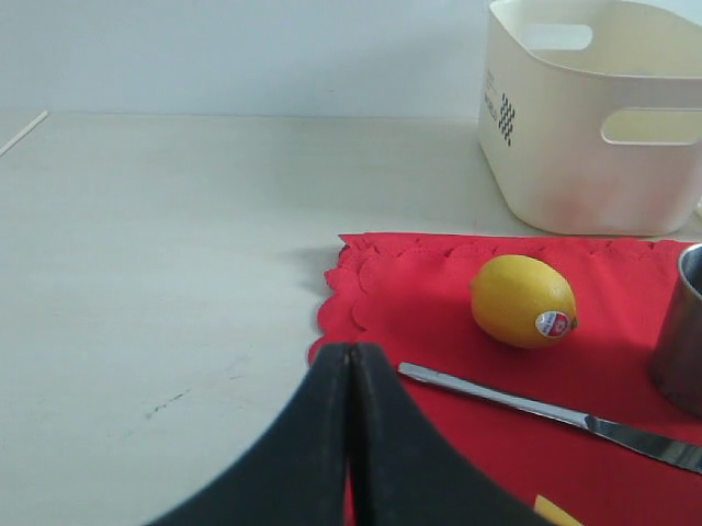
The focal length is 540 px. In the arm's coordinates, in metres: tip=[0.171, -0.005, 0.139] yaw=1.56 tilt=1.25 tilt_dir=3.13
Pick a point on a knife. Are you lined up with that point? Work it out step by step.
Knife: at (683, 455)
Going straight down, the gripper lands: below the picture
Gap right in the picture ≈ 0.173 m
Gap up in the picture ≈ 0.078 m
Picture right, in the arm's axes = (cos(yaw), sin(yaw)) = (cos(1.56), sin(1.56)) = (0.011, 1.000)
Picture up, in the arm's axes = (-sin(yaw), cos(yaw)) = (-1.000, 0.011)
Move = gap right × picture right + gap up × picture up = 0.173 × (0.011, 1.000) + 0.078 × (-1.000, 0.011) = (-0.076, 0.174) m
Goal = tip + move = (0.171, -0.005) + (-0.076, 0.174) = (0.095, 0.169) m
Distance to move = √((-0.076)² + 0.174²) = 0.190 m
Lined up (within 0.02 m)? 0.190 ≥ 0.02, so no
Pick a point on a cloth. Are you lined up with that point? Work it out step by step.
Cloth: at (400, 296)
Going straight down, the gripper lands: below the picture
Gap right in the picture ≈ 0.037 m
Gap up in the picture ≈ 0.210 m
Picture right, in the arm's axes = (cos(yaw), sin(yaw)) = (cos(1.56), sin(1.56)) = (0.011, 1.000)
Picture up, in the arm's axes = (-sin(yaw), cos(yaw)) = (-1.000, 0.011)
Move = gap right × picture right + gap up × picture up = 0.037 × (0.011, 1.000) + 0.210 × (-1.000, 0.011) = (-0.210, 0.039) m
Goal = tip + move = (0.171, -0.005) + (-0.210, 0.039) = (-0.039, 0.034) m
Distance to move = √((-0.210)² + 0.039²) = 0.214 m
Lined up (within 0.02 m)? 0.214 ≥ 0.02, so no
